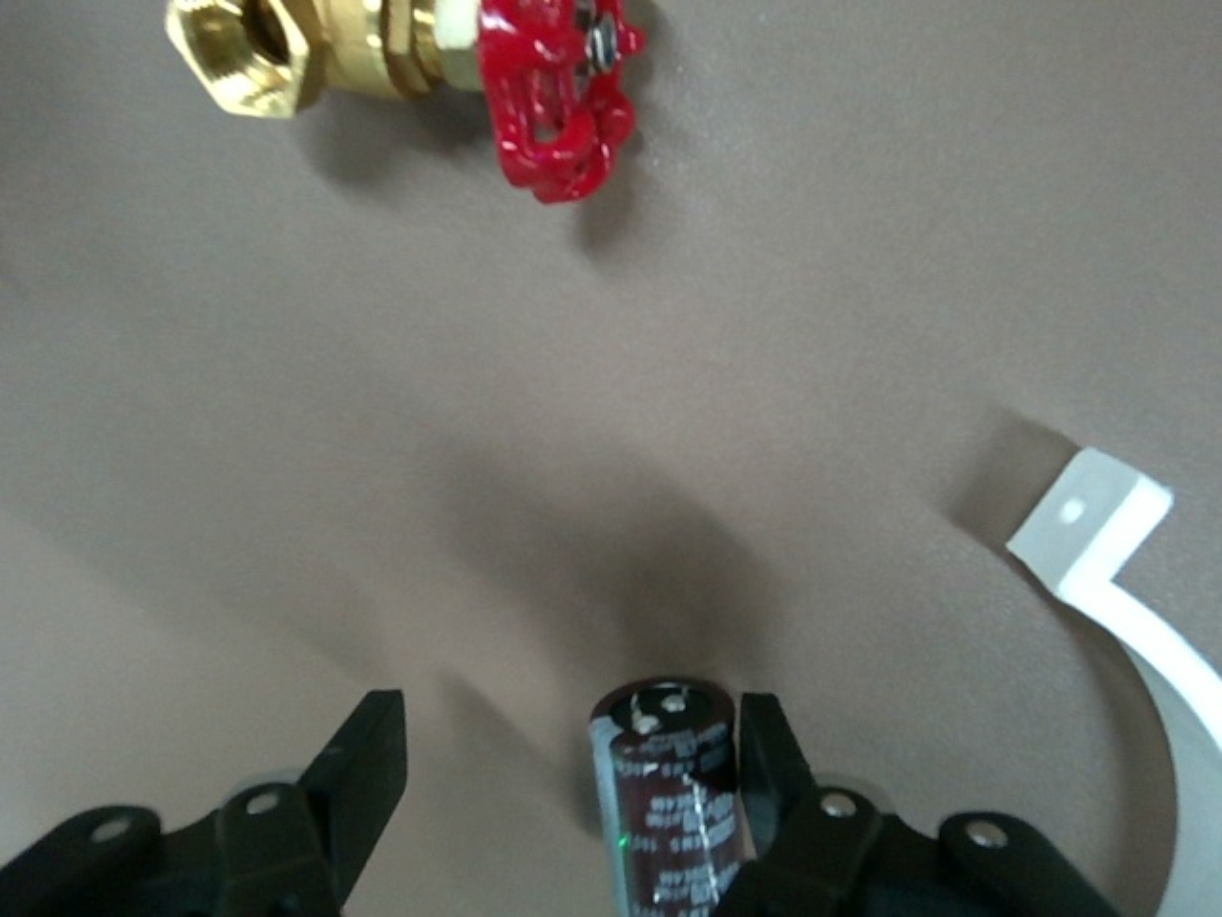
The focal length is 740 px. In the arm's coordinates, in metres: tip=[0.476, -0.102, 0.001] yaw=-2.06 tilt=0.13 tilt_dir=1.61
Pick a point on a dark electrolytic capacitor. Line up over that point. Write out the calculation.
Dark electrolytic capacitor: pixel (671, 795)
Where the gripper would land: (578, 722)
Offset right in the image ≈ 0.023 m
Offset up in the image ≈ 0.003 m
Image right, in the arm's axes = (cos(yaw), sin(yaw)) = (cos(-2.06), sin(-2.06)) = (-0.470, -0.883)
Image up, in the arm's axes = (-sin(yaw), cos(yaw)) = (0.883, -0.470)
Move = offset right × image right + offset up × image up = 0.023 × (-0.470, -0.883) + 0.003 × (0.883, -0.470) = (-0.008, -0.022) m
Target = tip + move = (0.476, -0.102) + (-0.008, -0.022) = (0.468, -0.124) m
Length of the move = √((-0.008)² + (-0.022)²) = 0.023 m
Lined up to begin with (within 0.02 m)? 0.023 ≥ 0.02, so no
